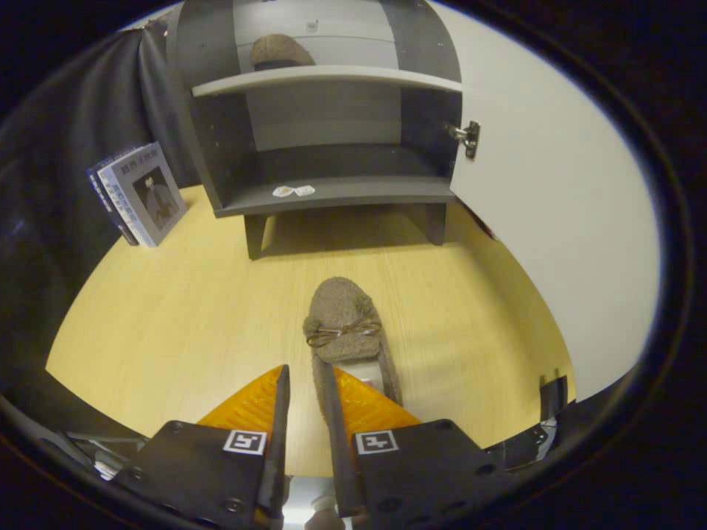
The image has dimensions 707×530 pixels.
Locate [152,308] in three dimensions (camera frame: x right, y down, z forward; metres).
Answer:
(-0.329, 0.080, 0.293)

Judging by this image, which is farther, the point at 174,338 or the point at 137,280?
the point at 137,280

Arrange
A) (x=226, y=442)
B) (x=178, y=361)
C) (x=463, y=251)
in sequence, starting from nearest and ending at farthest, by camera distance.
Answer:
(x=226, y=442), (x=178, y=361), (x=463, y=251)

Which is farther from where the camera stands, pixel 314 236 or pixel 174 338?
pixel 314 236

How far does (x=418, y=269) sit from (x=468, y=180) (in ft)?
0.56

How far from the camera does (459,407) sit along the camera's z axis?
212mm

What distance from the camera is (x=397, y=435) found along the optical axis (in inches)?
2.45

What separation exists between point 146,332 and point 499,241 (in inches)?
26.22

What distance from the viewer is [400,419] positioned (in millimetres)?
79

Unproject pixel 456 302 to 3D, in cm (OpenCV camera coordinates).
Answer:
(14.8, 5.8, 31.9)

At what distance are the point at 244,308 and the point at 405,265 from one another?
0.25 meters

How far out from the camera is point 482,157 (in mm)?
242

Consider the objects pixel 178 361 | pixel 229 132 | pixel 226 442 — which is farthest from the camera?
pixel 229 132

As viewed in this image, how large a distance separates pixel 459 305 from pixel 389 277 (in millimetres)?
114

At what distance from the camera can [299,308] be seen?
0.31 meters

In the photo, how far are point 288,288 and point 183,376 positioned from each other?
20.7cm

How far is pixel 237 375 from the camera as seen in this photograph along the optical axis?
23.2 centimetres

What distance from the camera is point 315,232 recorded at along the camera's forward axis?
0.44 metres

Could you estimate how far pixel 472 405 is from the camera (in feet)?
0.70

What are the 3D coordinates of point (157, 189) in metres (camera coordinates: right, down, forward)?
(-0.452, -0.218, 0.409)

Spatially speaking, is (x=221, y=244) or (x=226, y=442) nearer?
(x=226, y=442)

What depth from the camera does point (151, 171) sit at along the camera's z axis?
1.215 ft

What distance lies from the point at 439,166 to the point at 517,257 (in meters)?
0.25
